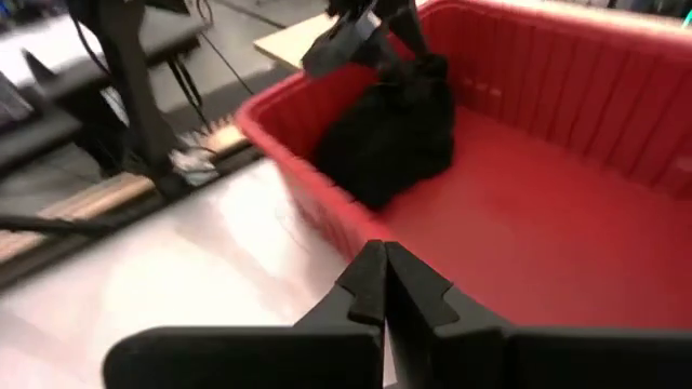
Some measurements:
Q1. Which lies at the greater depth: the spot at pixel x=72, y=17 or the spot at pixel x=495, y=123?
A1. spot at pixel x=495, y=123

Q2. From this vantage point, how far off is the spot at pixel x=616, y=132 in millimetres? Just the number.
A2. 487

Q3. What's the depth to the spot at pixel x=67, y=358 in millimetres? Just the number.
A3. 501

Q4. what depth is the spot at pixel x=361, y=168 at
Measure in millimetres. Just the number.
A4. 530

Q5. how far is it the spot at pixel x=490, y=129 to the spot at pixel x=72, y=17
Measure in millimetres. Just the number.
A5. 641

Q6. Estimate how far from the lens the spot at pixel x=490, y=129 is. Measure in millimetres. Just the number.
A6. 637

Q7. Tell me how far into the scene the spot at pixel x=36, y=117 sits, measured from the camera. Measure in millimetres. Just the number.
A7. 879

